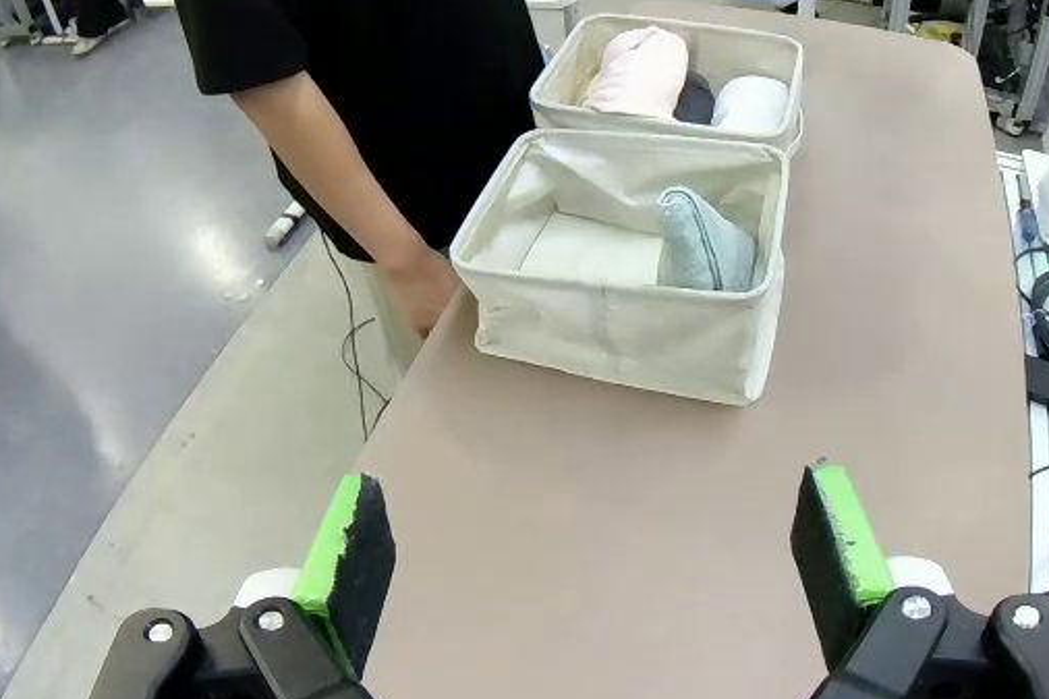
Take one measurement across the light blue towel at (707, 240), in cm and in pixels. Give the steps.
Real size ≈ 7.0 cm
Endpoints: (706, 288), (708, 201)
Size in pixels = √((708 − 706)² + (288 − 201)²) = 87 px
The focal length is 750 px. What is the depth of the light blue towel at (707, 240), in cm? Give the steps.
Distance from the camera = focal length × real size ÷ size in pixels = 750 × 7.0 ÷ 87 = 60.3 cm
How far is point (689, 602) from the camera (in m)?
0.541
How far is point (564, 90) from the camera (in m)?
0.875
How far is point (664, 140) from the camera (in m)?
0.739
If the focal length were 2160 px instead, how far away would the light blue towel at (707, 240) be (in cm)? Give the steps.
Distance from the camera = focal length × real size ÷ size in pixels = 2160 × 7.0 ÷ 87 = 173.8 cm
